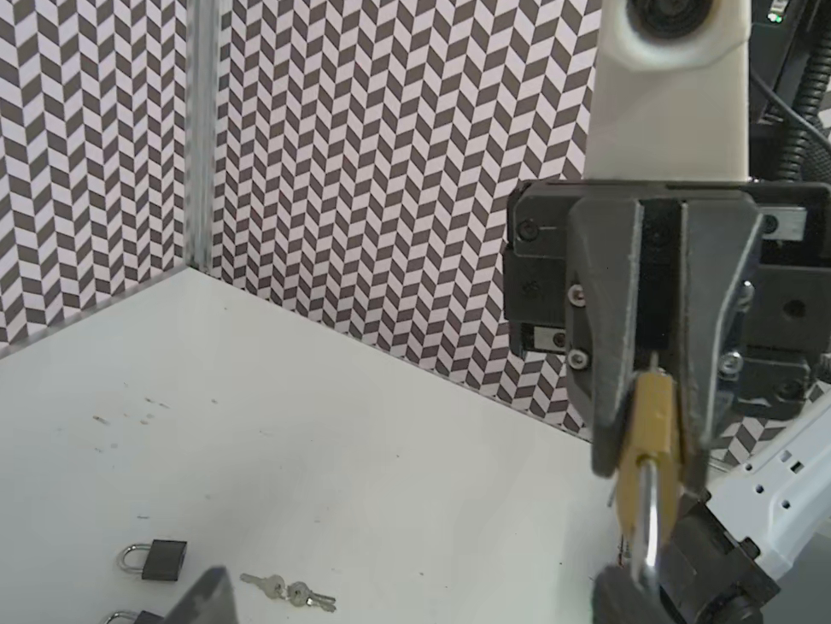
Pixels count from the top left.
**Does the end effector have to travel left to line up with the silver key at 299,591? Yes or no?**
yes

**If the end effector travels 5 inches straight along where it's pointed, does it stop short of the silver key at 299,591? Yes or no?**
yes

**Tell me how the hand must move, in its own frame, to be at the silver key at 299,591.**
left 3.5 inches; down 13.9 inches; forward 10.1 inches

